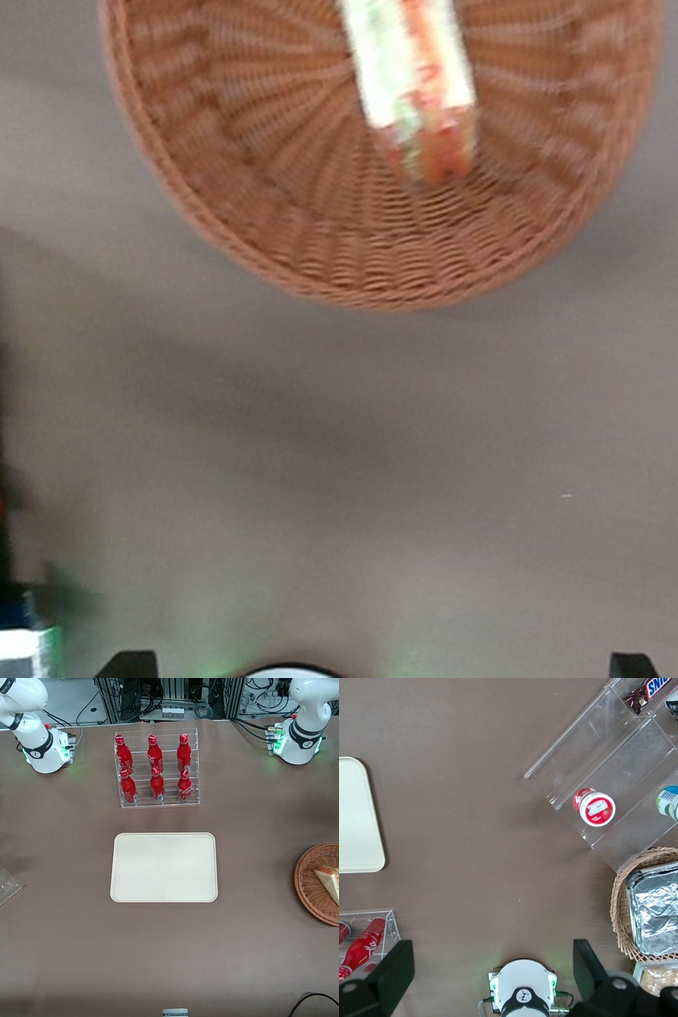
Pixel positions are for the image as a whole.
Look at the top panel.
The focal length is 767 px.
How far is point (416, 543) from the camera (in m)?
0.623
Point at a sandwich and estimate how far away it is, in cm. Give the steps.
Position in the image: (402, 54)
Opposite edges: (355, 65), (463, 41)
Apparent size = sqrt((463 - 355)**2 + (65 - 41)**2) = 111 px
Real size ~ 5.2 cm
Distance = focal length * real size / apparent size = 767 * 5.2 / 111 = 35.9 cm
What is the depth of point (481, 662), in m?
0.682
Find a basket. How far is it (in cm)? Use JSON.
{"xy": [264, 231], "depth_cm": 47.0}
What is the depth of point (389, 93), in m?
0.350
